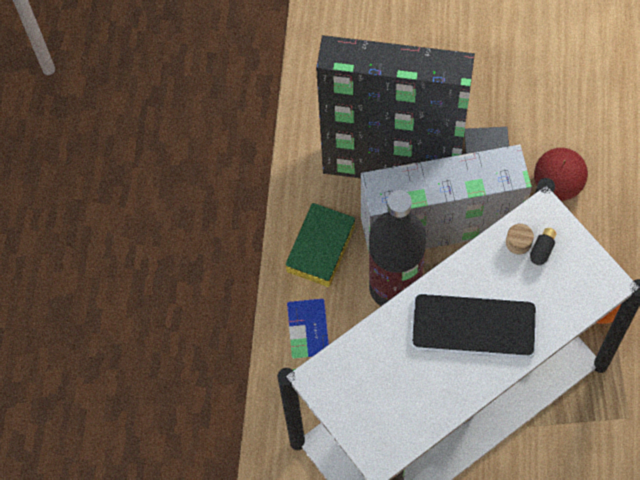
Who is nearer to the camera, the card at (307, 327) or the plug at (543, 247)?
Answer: The plug is nearer.
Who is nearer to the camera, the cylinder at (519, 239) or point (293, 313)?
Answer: The cylinder at (519, 239) is nearer.
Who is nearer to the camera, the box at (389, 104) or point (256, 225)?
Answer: The box at (389, 104) is nearer.
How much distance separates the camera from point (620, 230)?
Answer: 212 cm.
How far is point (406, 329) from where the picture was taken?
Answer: 174 cm, roughly.
